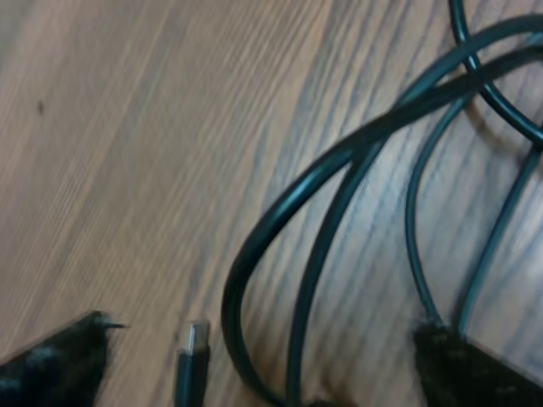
1. The point at (324,386): more than 30 centimeters from the lens or not?
No
2. The point at (439,193) from the point at (215,50), distance? Round it.
~14 centimeters
3. Give me the range from the camera to the point at (439,193). Round it.
~15 centimeters
4. Let me know the depth of the point at (215,50). Round it.
~21 centimeters
5. How far does the point at (28,96) lie from the point of view of this shot? Round it.
~28 centimeters
6. Give me the depth of the point at (24,328). Round it.
~23 centimeters
7. What's the range from the camera to the point at (25,313)? Round it.
~23 centimeters
8. Is the point at (393,198) less than 30 centimeters out from the lens?
Yes
